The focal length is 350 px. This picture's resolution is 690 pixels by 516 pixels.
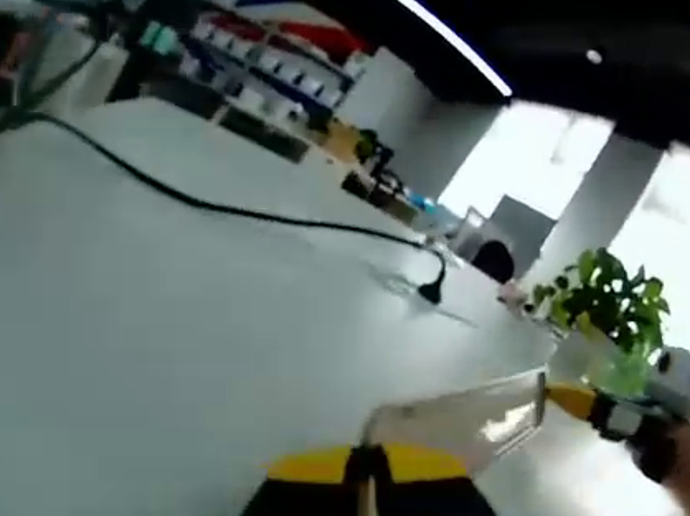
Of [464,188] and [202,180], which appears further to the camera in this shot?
[464,188]

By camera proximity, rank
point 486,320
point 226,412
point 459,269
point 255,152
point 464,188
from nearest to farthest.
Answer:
point 226,412, point 486,320, point 255,152, point 459,269, point 464,188

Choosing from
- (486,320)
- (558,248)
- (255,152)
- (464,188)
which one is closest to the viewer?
(486,320)

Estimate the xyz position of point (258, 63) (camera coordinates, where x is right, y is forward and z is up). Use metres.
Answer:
(-1.185, 4.005, 2.628)

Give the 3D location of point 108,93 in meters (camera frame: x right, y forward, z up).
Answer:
(-2.483, 2.672, 1.787)

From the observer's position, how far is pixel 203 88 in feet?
13.547

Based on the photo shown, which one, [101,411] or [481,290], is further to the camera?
[481,290]

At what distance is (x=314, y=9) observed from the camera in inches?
160.88

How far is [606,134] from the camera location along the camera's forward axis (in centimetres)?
253.2

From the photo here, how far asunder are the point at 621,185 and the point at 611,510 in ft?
9.985

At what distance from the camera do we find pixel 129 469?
7.8 cm

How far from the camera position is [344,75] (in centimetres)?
448.9

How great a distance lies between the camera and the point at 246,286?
226 millimetres

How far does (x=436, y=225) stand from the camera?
11.069 feet

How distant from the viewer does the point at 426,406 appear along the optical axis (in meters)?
0.134

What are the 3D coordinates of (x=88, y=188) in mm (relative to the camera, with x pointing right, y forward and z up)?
(-193, 203, 57)

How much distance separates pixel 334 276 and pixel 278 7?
5244mm

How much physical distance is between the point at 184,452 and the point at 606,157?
3.473 meters

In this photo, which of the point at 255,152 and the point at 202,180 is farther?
the point at 255,152

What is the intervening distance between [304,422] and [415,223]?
328.7 centimetres

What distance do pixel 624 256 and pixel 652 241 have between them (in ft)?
0.940

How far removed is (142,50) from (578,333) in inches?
164.04

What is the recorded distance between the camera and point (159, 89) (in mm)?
3904
